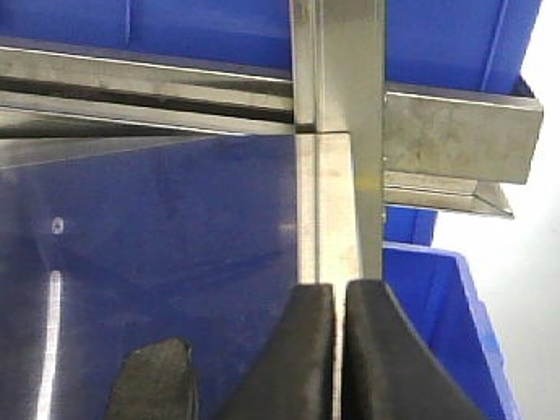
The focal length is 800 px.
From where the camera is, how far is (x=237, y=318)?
15.33 inches

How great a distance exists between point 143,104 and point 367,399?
0.550 meters

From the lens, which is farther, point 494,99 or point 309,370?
point 494,99

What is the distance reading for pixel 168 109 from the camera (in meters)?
0.617

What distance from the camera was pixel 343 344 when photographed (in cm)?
10.9

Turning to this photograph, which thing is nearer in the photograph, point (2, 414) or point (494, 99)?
point (2, 414)

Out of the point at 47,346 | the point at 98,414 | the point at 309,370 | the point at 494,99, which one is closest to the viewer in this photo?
the point at 309,370

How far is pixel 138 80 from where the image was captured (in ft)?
2.002

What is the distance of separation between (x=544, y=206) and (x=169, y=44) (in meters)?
1.780

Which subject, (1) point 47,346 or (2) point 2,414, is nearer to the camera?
(2) point 2,414

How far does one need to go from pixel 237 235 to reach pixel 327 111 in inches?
5.85

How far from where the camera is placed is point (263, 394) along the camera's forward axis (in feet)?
0.293

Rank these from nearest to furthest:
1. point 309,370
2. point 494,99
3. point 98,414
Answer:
point 309,370 → point 98,414 → point 494,99

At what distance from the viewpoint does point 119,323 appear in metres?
0.391

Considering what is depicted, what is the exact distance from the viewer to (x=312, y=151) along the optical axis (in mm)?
544

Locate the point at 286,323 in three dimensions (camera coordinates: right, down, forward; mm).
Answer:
(1, 15, 110)

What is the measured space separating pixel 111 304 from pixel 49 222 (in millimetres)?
95

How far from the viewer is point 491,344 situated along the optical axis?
1031 mm

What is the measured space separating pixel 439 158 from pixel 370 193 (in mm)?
82

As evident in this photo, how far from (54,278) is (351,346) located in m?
0.346

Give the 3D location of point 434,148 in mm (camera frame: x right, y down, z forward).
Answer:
(123, -49, 631)

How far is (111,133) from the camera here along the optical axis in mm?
587

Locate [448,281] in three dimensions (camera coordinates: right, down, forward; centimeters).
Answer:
(25.3, 10.7, 120.0)
